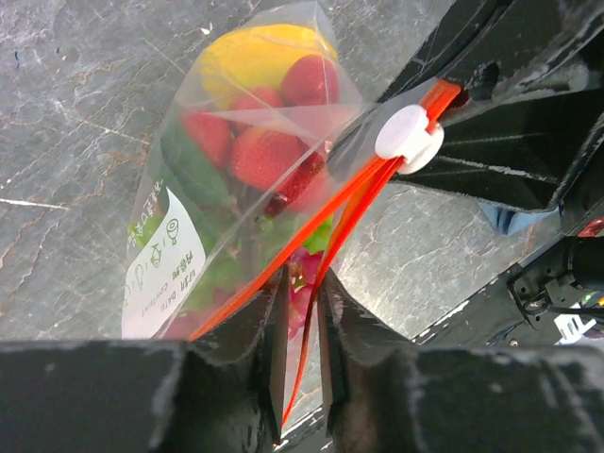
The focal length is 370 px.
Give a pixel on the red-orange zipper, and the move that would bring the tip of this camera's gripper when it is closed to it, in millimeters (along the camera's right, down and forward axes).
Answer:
(349,193), offset (14, -28, -45)

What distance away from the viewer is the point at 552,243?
16.96 inches

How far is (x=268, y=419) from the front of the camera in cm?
7.1

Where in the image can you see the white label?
[156,274]

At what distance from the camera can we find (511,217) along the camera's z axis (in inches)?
15.55

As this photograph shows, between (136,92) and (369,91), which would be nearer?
(136,92)

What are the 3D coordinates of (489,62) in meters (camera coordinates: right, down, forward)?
(0.040, -0.036, 0.081)

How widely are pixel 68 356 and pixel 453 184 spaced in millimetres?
128

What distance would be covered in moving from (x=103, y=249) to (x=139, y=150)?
94 millimetres

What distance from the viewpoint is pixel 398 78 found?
11.3 cm

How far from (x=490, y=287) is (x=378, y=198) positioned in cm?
16.8

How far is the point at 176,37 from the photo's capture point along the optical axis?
1.084 ft

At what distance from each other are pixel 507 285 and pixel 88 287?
0.432 meters

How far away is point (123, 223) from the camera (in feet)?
1.071

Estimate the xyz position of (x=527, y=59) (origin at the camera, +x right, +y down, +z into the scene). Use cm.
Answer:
(4.3, -3.2, 7.1)

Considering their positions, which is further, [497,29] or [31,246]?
[31,246]

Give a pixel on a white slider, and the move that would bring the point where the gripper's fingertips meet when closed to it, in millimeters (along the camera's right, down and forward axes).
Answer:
[409, 132], offset (27, -42, -58)

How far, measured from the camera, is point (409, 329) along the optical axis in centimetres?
39.3

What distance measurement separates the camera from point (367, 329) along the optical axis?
0.277 feet
